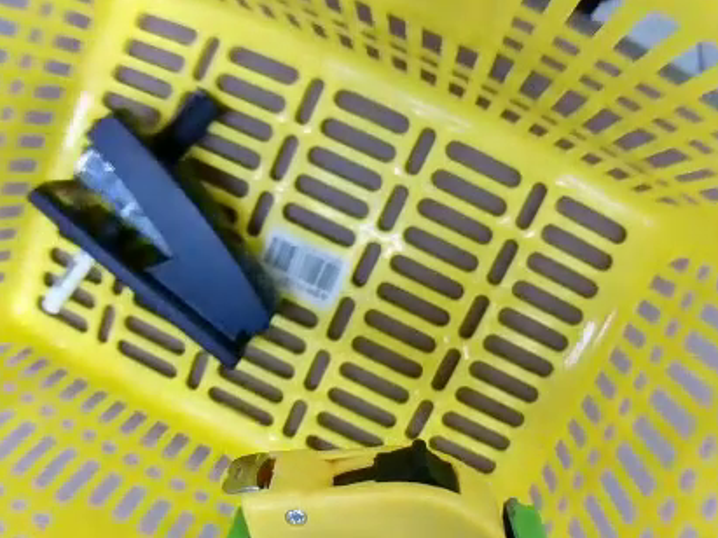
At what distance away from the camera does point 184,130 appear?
0.883 ft

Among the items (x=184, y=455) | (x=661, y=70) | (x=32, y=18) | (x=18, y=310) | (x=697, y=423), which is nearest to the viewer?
(x=661, y=70)

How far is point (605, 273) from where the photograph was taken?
0.268 meters

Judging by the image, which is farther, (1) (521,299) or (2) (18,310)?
(2) (18,310)

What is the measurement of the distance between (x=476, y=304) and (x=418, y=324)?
0.089 ft

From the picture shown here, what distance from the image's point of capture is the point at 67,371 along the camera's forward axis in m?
0.298

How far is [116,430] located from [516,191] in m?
0.210

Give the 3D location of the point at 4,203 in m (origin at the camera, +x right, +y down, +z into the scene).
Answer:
(-0.170, -0.036, 0.272)

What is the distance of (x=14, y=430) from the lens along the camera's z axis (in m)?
0.244

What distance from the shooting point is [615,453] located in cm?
22.0

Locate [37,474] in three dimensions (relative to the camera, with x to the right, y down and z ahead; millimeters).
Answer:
(-133, 81, 229)

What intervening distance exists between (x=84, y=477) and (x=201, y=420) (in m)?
0.074

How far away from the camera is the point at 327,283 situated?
0.286m

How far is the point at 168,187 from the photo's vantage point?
0.253 meters

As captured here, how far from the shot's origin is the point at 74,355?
30.7 centimetres

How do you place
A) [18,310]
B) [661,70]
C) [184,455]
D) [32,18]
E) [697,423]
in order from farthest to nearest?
1. [18,310]
2. [184,455]
3. [32,18]
4. [697,423]
5. [661,70]

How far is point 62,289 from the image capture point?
0.954 ft

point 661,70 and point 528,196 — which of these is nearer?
point 661,70

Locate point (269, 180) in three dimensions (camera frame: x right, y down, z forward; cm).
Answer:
(-4.0, -4.0, 28.4)

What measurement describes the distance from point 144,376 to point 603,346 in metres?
0.222

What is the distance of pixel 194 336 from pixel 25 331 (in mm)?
120

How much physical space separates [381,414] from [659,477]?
0.454 ft

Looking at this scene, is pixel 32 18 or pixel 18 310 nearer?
pixel 32 18
